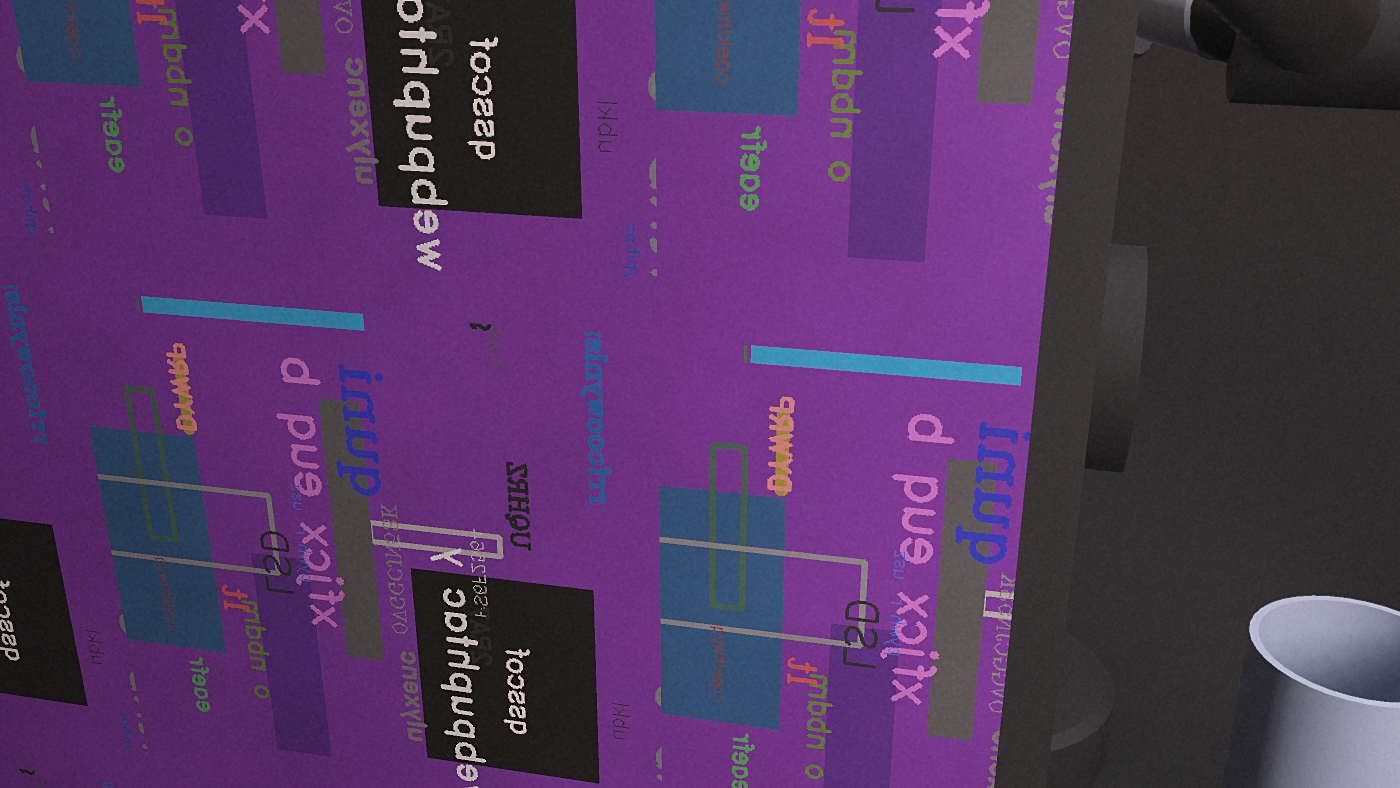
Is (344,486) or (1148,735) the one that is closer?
(344,486)

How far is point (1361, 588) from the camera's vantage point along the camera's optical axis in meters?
0.697

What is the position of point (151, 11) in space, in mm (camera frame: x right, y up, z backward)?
(-91, 64, -228)

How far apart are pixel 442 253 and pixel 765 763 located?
0.111 metres

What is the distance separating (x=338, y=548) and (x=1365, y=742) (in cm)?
35.1

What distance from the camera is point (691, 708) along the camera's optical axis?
0.837 ft

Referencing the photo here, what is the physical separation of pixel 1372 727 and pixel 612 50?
1.197ft

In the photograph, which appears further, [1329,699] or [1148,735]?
[1148,735]

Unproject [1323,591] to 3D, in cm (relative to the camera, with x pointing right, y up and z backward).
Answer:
(31.6, -10.0, -69.4)

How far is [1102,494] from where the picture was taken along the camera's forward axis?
31.33 inches

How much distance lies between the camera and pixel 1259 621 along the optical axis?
48.8 centimetres

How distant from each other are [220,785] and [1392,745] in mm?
363

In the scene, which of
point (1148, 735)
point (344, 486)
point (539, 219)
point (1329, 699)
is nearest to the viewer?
point (539, 219)

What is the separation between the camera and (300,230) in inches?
9.32

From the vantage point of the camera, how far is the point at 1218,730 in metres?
0.585

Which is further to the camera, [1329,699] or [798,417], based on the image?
[1329,699]

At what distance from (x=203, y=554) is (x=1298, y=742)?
0.364 meters

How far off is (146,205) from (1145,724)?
48.5cm

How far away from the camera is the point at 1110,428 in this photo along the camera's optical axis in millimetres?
475

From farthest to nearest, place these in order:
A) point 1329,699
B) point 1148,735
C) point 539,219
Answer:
point 1148,735 → point 1329,699 → point 539,219

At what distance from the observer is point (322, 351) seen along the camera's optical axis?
0.245m

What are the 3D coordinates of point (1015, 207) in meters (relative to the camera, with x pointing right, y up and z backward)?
(0.048, 0.028, -0.208)

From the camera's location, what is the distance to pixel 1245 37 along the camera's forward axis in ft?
2.251
